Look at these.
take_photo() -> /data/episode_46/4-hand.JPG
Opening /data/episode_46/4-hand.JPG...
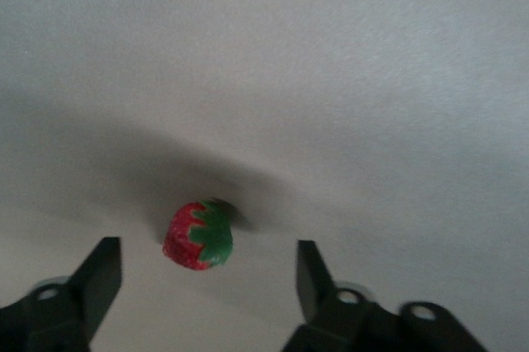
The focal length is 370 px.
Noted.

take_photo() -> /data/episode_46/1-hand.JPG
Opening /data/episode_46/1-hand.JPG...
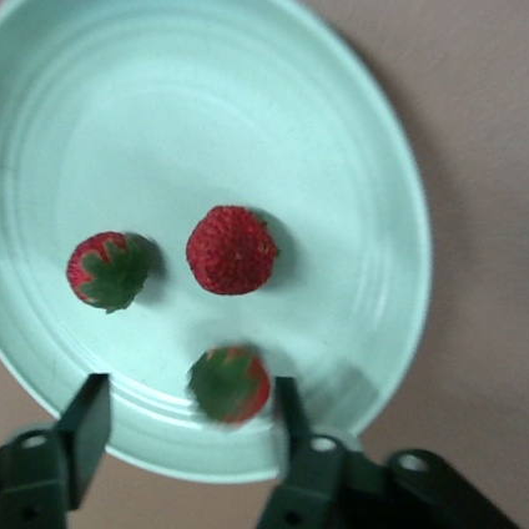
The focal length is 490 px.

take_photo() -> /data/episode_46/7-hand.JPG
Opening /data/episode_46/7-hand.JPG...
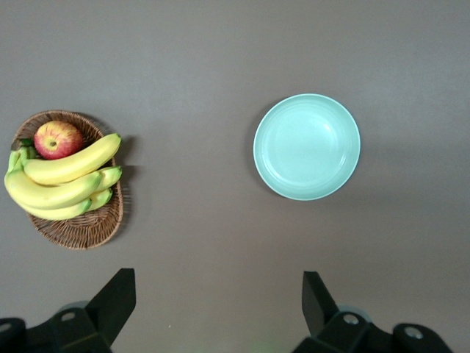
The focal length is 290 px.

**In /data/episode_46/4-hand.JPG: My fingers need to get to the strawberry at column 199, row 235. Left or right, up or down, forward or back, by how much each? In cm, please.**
Left 0.4cm / up 1.4cm / forward 0.1cm.

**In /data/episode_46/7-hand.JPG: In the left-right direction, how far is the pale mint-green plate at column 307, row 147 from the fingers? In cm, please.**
Right 14.4cm.

